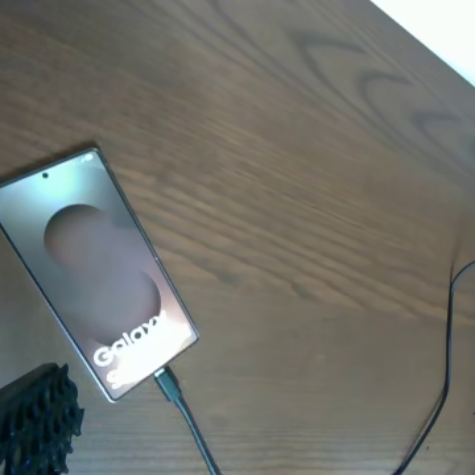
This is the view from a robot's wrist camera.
Under 20 centimetres from my fingertips to the phone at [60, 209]?
=> No.
